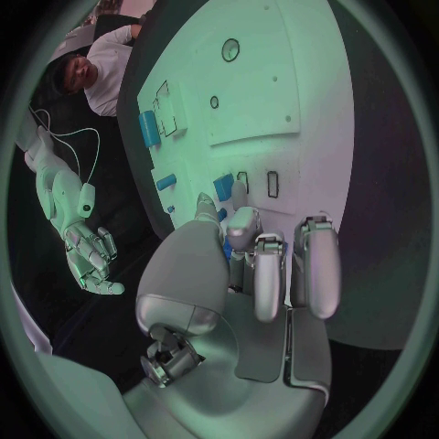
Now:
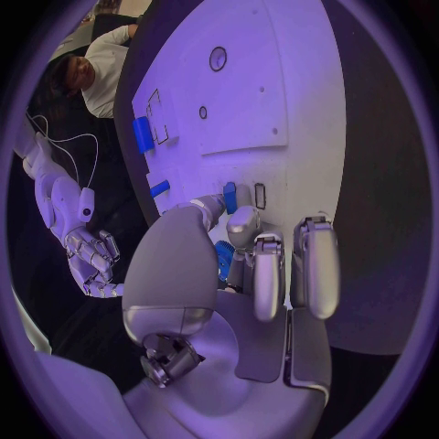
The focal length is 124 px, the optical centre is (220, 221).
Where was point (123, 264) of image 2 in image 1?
[124, 264]
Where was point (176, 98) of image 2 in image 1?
[186, 90]
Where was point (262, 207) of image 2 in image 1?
[275, 195]
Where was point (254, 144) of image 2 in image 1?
[267, 131]
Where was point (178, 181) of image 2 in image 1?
[185, 174]
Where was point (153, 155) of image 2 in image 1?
[158, 150]
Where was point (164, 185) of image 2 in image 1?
[169, 179]
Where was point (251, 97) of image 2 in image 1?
[264, 86]
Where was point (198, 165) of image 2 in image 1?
[207, 156]
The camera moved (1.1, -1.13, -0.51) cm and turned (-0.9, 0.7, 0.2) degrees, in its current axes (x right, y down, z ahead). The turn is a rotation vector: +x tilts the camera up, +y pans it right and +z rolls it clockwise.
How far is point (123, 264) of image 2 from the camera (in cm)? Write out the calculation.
Match in image 1: (124, 264)
Lens distortion: too large to triangulate
Depth by eye ~ 81.5 cm
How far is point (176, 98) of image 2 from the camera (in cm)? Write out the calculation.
Match in image 1: (186, 90)
Lens distortion: too large to triangulate
Depth by eye ~ 13.6 cm
